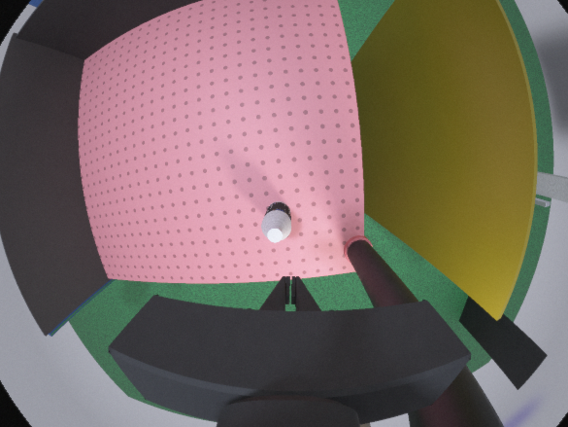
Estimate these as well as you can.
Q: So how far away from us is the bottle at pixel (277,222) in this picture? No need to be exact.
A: Its depth is about 0.44 m.
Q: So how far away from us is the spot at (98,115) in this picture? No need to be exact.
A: Its depth is about 0.52 m.
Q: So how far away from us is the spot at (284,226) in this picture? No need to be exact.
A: Its depth is about 0.45 m.
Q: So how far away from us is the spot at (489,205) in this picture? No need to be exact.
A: Its depth is about 0.33 m.
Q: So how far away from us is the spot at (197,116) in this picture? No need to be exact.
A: Its depth is about 0.53 m.
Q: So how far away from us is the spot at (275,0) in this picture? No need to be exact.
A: Its depth is about 0.42 m.
